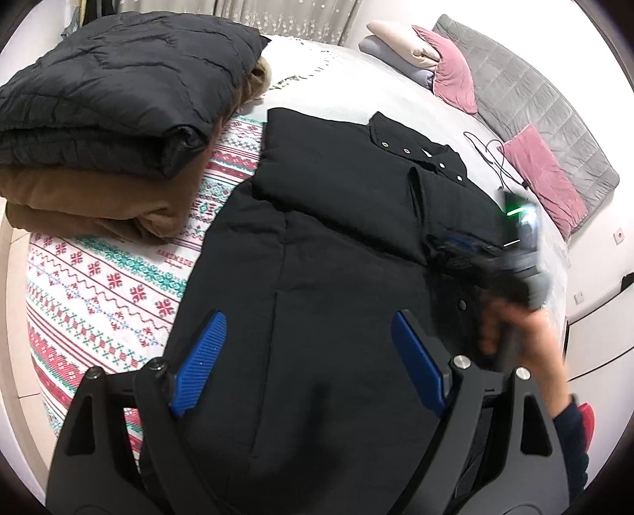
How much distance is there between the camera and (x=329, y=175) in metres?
0.260

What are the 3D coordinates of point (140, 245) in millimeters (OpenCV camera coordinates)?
(-155, -6, 192)

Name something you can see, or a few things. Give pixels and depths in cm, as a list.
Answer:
- black padded coat [317,245]: 22.8 cm

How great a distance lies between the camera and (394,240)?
25.8 cm

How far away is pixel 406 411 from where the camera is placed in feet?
0.561

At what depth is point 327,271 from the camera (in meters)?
0.220

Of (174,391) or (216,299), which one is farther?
(216,299)

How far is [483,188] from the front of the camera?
1.730 ft

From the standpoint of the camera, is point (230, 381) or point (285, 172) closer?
point (230, 381)

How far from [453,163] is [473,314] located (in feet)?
1.146

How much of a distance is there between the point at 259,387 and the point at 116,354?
117mm

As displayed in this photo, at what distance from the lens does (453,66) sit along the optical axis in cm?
95.4

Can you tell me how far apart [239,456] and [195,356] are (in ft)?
0.363

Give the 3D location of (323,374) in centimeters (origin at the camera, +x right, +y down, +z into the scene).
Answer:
(1.3, 9.5, 17.3)

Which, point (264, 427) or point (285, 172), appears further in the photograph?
point (285, 172)

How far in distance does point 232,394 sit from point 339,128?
39.3 cm

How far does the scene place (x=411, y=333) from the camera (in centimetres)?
9.2

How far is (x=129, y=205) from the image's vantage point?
0.151 meters
